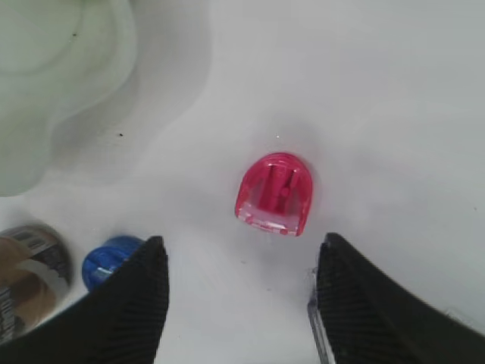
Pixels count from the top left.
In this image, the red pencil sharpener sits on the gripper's right.
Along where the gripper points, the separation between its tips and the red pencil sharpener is 0.063 m.
